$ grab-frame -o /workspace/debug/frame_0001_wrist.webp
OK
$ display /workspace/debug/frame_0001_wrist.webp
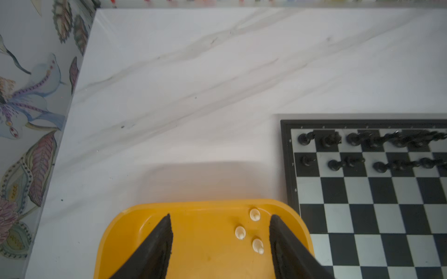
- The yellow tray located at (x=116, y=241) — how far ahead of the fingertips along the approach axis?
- It's 61 millimetres.
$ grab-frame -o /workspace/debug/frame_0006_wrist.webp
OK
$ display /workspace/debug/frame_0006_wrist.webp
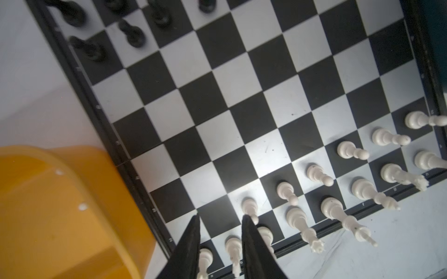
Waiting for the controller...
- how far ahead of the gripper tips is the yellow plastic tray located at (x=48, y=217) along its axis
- 61 millimetres in the pointing direction.
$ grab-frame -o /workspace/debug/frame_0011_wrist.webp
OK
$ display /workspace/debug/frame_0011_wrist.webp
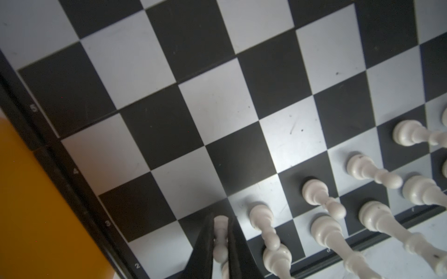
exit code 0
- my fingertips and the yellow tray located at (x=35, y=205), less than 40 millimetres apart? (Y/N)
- N.
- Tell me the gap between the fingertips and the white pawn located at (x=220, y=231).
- 6 millimetres from the fingertips.
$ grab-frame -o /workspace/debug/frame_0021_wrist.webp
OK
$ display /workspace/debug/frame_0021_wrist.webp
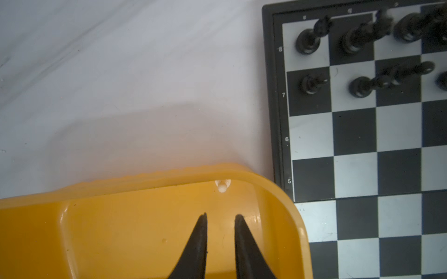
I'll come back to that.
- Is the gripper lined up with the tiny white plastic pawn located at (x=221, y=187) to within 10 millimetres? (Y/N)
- N.
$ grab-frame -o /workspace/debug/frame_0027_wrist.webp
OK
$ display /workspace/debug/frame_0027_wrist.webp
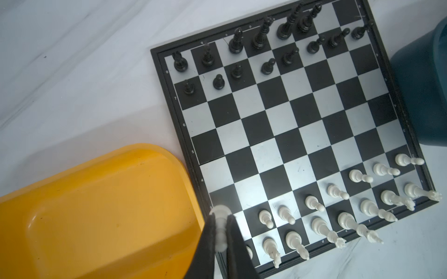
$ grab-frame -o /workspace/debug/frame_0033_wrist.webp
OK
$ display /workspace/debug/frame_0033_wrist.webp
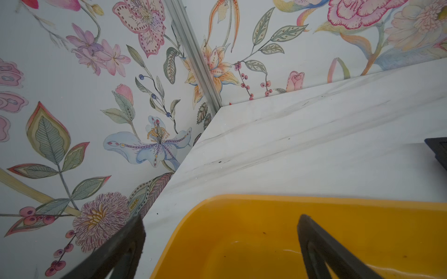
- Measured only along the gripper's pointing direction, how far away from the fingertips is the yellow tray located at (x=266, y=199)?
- I'd say 43 millimetres.
